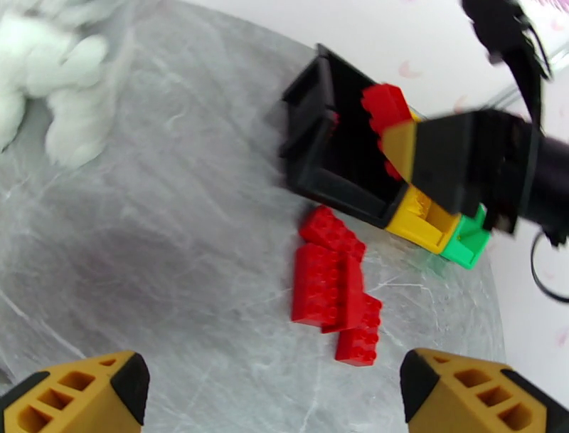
the black container at (334, 159) left-right relation to gripper	right
the black container at (334, 159) approach-axis distance ahead of gripper (millimetres)	276
